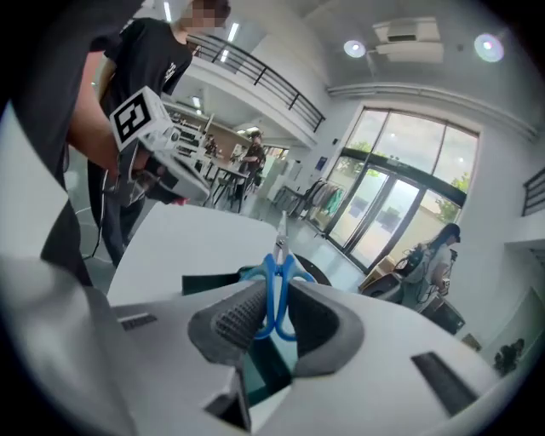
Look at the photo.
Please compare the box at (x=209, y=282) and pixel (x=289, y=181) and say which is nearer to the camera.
The box at (x=209, y=282).
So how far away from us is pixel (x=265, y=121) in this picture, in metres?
Approximately 4.030 m.
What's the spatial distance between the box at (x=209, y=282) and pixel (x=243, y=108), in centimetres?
Approximately 515.9 cm.
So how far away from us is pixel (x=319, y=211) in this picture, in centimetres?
Approximately 421.3 cm.
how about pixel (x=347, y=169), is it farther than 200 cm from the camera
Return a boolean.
True
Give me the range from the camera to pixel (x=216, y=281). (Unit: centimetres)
Approximately 24.8 cm.
